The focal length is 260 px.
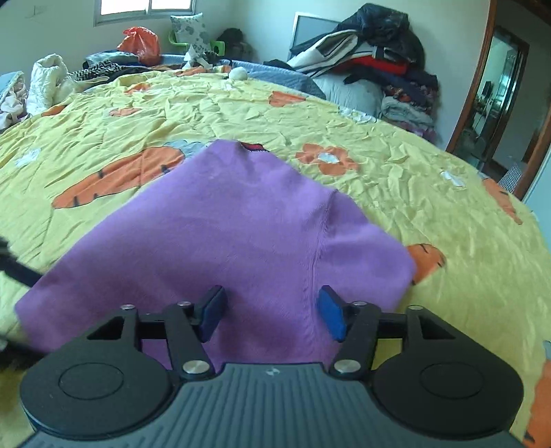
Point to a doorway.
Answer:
(499, 90)

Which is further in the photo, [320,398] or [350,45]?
[350,45]

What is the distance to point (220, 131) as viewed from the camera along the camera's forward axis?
1.313 feet

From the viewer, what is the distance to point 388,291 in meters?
0.180

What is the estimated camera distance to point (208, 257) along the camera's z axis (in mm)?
174

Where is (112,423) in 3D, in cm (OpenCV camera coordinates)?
(-3.2, 3.8, 3.2)

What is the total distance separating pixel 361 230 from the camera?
0.218 meters

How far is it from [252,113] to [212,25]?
2.697m

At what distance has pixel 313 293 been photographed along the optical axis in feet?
0.541

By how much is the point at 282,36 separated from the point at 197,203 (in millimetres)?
2830

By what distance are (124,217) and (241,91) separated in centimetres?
54.9

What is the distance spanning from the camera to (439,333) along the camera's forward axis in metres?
0.069

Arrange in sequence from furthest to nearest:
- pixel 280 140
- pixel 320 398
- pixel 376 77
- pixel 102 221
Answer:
pixel 376 77 → pixel 280 140 → pixel 102 221 → pixel 320 398

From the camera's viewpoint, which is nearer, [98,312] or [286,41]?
[98,312]

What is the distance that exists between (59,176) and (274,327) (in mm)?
366

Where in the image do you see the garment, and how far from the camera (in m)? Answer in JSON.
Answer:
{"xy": [234, 234], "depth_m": 0.193}

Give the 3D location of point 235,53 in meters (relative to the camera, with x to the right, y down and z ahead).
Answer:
(-0.415, -1.922, 2.285)

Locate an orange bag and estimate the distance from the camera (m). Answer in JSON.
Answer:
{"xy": [141, 41], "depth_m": 1.119}

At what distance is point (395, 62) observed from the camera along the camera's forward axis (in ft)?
4.484

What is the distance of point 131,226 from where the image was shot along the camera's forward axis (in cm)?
18.3
